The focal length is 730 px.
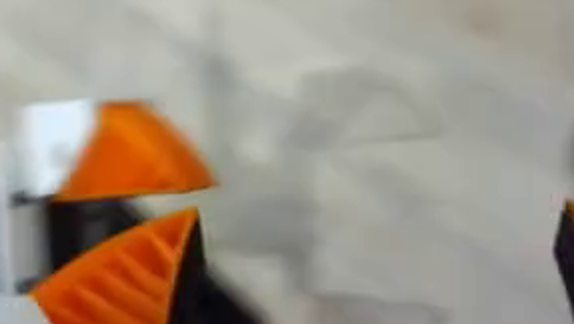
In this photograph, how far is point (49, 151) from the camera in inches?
12.91

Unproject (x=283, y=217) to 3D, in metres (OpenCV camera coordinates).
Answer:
(-0.002, 0.037, 0.491)

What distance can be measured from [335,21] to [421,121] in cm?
8.2

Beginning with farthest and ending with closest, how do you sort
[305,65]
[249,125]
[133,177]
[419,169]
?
1. [249,125]
2. [305,65]
3. [419,169]
4. [133,177]

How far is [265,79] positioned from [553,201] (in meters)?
0.206

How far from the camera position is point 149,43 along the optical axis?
556 millimetres

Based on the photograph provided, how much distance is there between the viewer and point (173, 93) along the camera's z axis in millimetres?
547

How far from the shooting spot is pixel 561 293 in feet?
1.189

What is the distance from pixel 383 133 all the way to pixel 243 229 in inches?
5.63

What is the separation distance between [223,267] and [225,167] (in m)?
0.075

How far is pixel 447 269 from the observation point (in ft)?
1.338

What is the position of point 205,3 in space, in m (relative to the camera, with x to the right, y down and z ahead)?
(-0.054, -0.107, 0.509)

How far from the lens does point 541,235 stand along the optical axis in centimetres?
36.5

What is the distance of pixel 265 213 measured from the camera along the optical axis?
0.501m

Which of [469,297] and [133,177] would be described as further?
[469,297]

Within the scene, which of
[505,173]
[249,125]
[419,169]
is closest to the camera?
[505,173]

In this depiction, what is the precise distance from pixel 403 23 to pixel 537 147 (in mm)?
103

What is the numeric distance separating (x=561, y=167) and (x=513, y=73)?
0.053m

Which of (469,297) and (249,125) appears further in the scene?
(249,125)

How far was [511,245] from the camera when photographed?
378mm

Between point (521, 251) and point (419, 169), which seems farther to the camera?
point (419, 169)

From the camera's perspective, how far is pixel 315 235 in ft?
1.553

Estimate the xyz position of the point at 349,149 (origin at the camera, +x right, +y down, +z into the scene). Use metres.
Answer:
(0.038, -0.008, 0.443)
